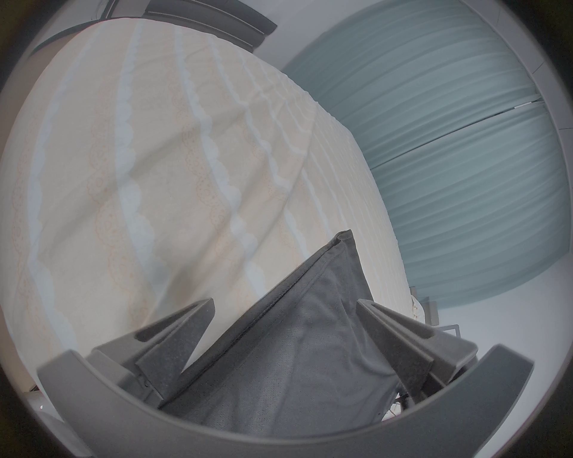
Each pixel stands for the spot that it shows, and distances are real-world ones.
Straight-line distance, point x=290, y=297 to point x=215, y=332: 7.5 centimetres.
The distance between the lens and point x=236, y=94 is 18.1 centimetres.
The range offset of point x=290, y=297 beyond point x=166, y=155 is 4.5 centimetres.
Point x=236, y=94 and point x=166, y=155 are 17.0 centimetres apart.
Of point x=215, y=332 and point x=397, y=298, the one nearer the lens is point x=215, y=332.
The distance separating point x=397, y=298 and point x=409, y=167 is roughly 104.9 centimetres.
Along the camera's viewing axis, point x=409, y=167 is 98.8 centimetres out.
